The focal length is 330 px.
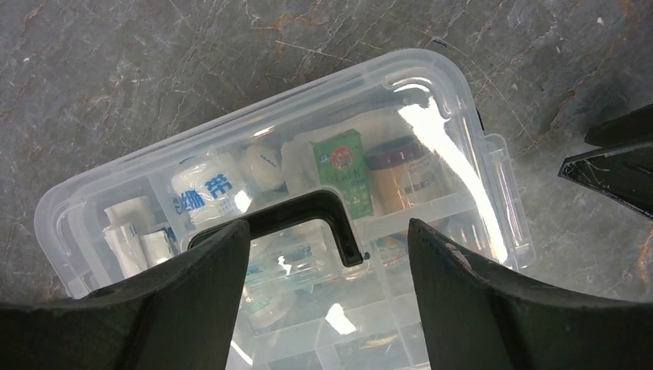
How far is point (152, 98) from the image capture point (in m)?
0.28

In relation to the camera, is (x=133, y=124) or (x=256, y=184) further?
(x=133, y=124)

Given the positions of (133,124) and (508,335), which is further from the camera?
(133,124)

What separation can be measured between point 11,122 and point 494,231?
1.324ft

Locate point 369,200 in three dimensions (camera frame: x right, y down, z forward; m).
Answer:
(0.017, 0.007, 0.155)

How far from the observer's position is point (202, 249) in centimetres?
10.5

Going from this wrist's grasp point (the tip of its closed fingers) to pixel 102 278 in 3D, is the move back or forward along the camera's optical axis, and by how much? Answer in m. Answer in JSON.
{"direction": "forward", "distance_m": 0.022}

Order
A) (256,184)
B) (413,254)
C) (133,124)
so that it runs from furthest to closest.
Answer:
(133,124), (256,184), (413,254)

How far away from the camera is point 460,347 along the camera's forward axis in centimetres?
8.8

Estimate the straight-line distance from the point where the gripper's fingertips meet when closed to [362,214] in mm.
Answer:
19

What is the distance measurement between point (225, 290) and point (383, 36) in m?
0.22

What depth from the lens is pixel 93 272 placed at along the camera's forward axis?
171 millimetres

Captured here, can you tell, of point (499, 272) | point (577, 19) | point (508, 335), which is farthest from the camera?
point (577, 19)

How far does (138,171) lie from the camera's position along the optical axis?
0.529 ft

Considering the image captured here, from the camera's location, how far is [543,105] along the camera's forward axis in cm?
25.9

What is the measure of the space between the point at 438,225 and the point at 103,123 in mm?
298

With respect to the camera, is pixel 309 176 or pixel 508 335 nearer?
pixel 508 335

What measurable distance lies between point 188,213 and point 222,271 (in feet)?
0.20

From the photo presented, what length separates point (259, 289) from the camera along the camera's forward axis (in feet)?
0.54

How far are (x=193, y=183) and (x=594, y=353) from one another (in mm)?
154

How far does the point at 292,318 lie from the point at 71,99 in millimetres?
282

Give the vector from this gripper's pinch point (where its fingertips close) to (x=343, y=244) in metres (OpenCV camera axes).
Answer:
(0.007, 0.008, 0.002)

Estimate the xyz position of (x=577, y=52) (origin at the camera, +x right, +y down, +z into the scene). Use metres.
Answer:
(0.186, -0.101, 0.249)

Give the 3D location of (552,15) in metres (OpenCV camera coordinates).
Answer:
(0.164, -0.127, 0.246)

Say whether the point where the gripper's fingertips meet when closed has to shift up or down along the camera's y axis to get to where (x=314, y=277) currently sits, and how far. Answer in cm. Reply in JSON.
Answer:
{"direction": "down", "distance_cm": 2.6}

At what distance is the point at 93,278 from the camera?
0.17 meters

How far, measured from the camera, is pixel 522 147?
10.50 inches
